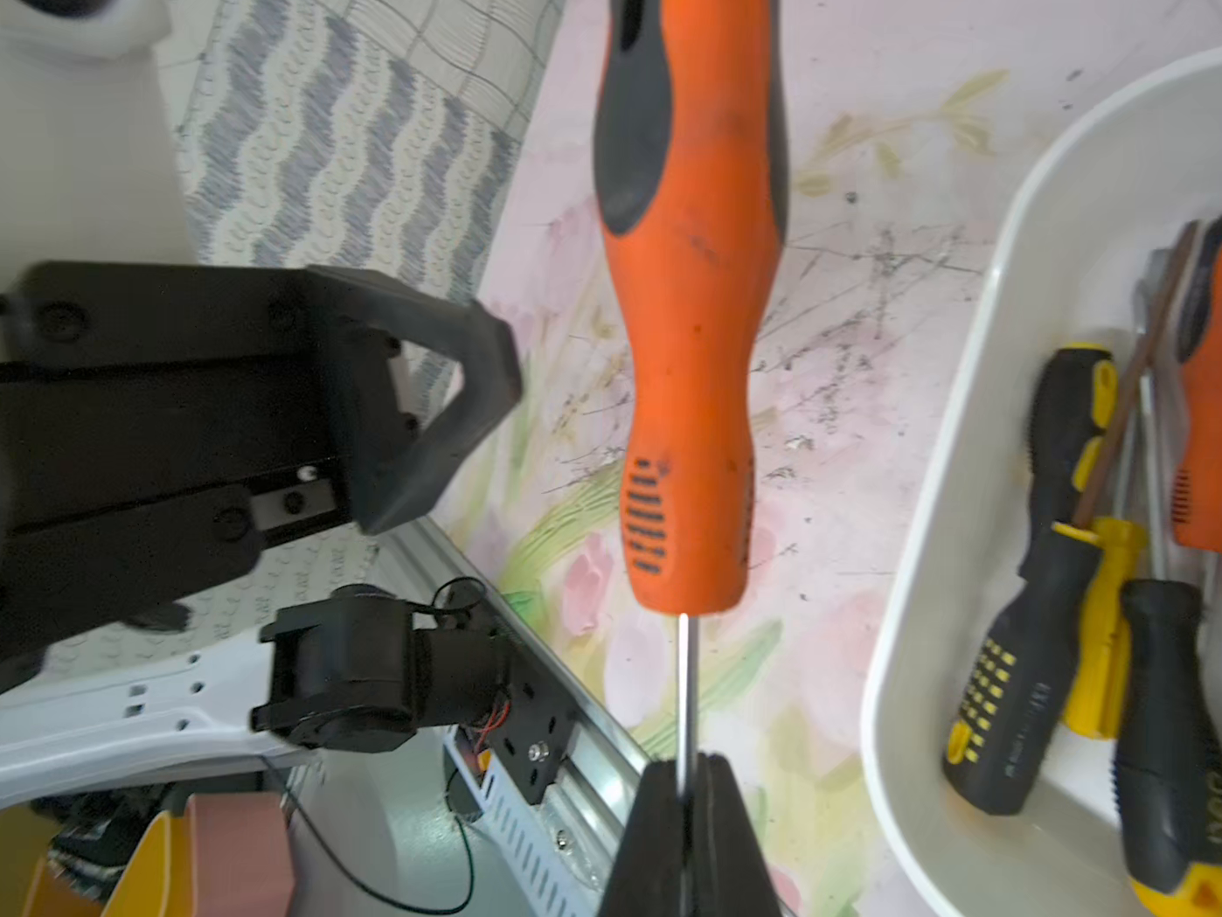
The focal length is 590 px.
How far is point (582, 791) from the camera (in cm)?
37.7
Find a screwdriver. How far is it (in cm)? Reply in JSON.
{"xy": [1029, 653], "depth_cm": 19.3}
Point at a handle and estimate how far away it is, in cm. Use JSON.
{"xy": [690, 121], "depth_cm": 6.7}
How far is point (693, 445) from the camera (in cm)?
7.4
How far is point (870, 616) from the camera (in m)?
0.271
